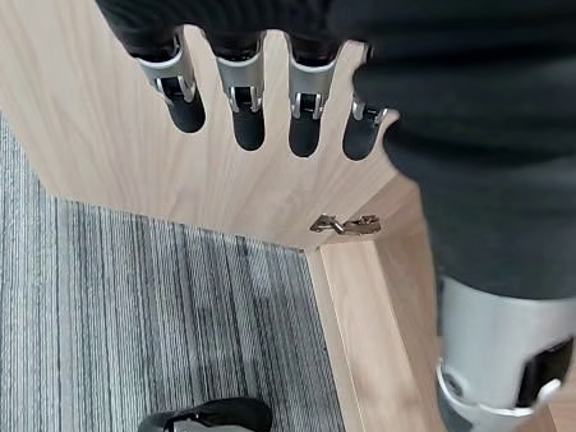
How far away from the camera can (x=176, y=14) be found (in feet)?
0.251

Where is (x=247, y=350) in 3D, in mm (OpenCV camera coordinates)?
(-63, 208, 603)

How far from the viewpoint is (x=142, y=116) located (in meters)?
0.394

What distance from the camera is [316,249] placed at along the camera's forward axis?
64.9 cm

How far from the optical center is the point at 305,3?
0.064m

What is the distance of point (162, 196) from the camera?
0.538m

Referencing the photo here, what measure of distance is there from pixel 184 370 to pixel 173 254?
177 mm

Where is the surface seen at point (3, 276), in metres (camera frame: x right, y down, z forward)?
(-0.400, 0.085, 0.549)

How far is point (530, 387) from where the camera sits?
0.073m

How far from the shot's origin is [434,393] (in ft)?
1.908

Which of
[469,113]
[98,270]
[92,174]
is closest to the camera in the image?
[469,113]

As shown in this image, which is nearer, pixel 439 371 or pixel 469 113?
pixel 469 113

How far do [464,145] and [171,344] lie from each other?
58.8 centimetres

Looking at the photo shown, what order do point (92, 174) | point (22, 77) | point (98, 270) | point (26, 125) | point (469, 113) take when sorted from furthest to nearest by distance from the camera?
point (98, 270)
point (92, 174)
point (26, 125)
point (22, 77)
point (469, 113)

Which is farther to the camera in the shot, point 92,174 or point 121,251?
point 121,251

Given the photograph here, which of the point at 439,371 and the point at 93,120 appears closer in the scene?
the point at 439,371

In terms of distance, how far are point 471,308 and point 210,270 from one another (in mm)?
591

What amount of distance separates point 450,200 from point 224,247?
0.611 meters

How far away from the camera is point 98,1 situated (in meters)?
0.080

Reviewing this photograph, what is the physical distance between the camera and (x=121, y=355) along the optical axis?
0.551 m

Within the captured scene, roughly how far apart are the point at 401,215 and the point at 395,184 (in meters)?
0.101

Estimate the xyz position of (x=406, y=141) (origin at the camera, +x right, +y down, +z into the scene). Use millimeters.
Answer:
(19, -12, 65)

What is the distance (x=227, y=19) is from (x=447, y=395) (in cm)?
8.6
